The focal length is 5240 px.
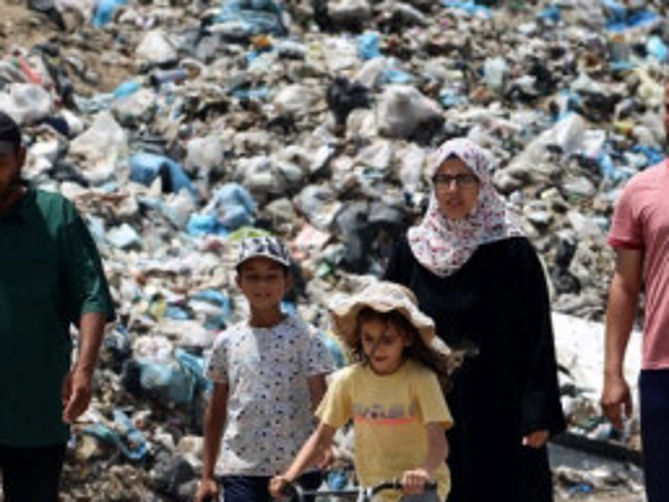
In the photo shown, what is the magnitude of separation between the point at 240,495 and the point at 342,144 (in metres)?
18.5

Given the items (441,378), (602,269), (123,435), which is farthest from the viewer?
(602,269)

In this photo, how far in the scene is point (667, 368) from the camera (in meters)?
15.6

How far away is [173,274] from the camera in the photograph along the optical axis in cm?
2965

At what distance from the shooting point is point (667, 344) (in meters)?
15.6

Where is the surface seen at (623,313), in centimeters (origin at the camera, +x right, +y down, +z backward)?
(88, 19, -1599)

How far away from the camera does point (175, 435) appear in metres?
26.0

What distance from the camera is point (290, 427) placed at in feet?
53.1

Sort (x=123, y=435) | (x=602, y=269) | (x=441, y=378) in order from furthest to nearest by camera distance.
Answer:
(x=602, y=269)
(x=123, y=435)
(x=441, y=378)

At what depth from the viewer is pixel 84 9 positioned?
4178cm

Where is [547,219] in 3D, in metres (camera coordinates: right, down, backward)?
(1.39, -0.20, -34.05)

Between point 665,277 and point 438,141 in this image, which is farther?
point 438,141

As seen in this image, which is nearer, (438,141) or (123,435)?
(123,435)

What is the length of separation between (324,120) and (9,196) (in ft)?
62.6

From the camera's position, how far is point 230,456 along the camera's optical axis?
16282 millimetres

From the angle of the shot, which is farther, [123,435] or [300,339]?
[123,435]

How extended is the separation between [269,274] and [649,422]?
1264 millimetres

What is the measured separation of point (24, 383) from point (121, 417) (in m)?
9.51

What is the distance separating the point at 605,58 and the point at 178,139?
297 inches

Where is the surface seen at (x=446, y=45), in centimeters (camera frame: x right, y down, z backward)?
(84, -154, -3931)

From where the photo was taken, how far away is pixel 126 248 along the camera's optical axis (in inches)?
1205

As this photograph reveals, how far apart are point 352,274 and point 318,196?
6.16 ft

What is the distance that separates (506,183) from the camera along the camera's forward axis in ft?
115
